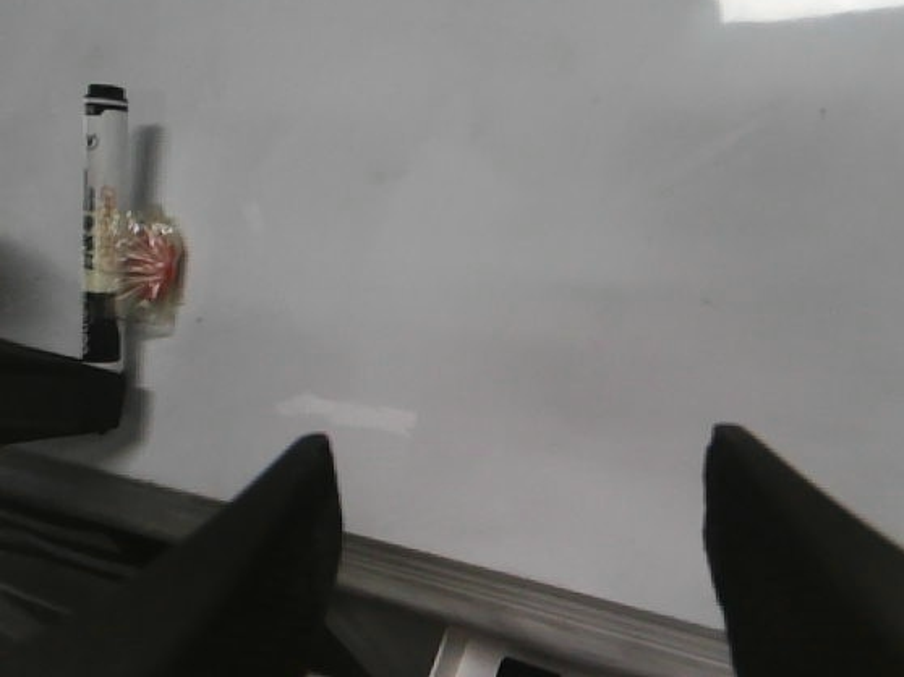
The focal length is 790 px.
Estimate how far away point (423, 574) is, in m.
0.271
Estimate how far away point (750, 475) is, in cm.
9.6
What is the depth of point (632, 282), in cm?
25.0
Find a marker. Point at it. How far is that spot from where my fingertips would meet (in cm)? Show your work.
Where the fingertips would meet: at (529, 486), depth ≈ 11.7 cm
Marker: at (106, 130), depth ≈ 30.9 cm
Forward = object depth − fingertip depth = 30.9 − 11.7 = 19.2 cm
Right of the fingertips ≈ -16.3 cm
Down from the fingertips ≈ -8.6 cm
Straight-line distance = √(forward² + right² + down²) = √(19.2² + (-16.3)² + (-8.6)²) = 26.6 cm
